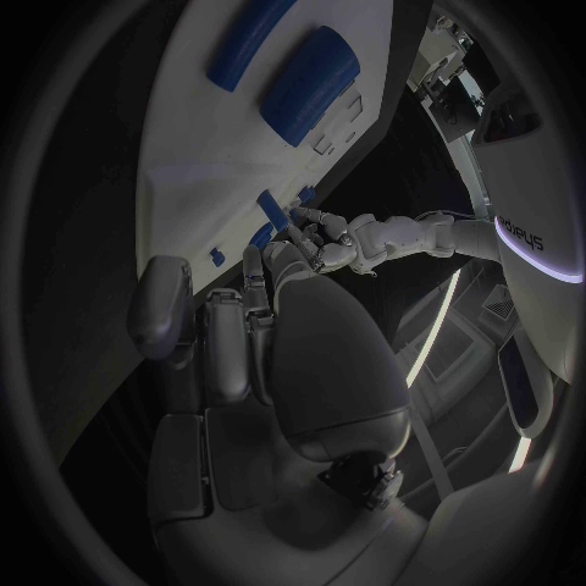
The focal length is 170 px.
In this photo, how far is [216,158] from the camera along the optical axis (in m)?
0.085

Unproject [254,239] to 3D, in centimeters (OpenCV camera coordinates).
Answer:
(-6.2, -7.6, 28.7)

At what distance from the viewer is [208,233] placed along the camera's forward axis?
145 millimetres

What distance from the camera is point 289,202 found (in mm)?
297

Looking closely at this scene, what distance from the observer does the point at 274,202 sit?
0.516 feet

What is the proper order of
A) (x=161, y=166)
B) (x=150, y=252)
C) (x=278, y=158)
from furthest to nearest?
1. (x=278, y=158)
2. (x=150, y=252)
3. (x=161, y=166)

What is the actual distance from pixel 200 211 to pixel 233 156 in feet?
0.137

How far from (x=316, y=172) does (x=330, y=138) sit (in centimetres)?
13.4

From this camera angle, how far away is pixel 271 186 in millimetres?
184

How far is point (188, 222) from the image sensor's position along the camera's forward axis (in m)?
0.107

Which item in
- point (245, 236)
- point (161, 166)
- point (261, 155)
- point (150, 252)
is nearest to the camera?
point (161, 166)

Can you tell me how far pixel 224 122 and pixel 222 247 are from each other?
0.148 meters

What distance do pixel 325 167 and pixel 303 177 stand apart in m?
0.082

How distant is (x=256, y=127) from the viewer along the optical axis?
0.090 metres

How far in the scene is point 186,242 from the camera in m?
0.121

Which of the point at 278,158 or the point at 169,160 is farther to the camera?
the point at 278,158

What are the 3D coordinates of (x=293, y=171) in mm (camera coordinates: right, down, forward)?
(6, -131, 200)

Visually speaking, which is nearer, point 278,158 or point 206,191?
point 206,191

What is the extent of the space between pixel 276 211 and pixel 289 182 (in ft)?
0.305

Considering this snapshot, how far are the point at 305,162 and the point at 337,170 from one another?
27.7 centimetres

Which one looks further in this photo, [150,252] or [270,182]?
[270,182]

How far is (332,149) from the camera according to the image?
8.67 inches

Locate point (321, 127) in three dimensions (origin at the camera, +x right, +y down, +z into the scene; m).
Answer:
(0.030, -0.122, 0.122)
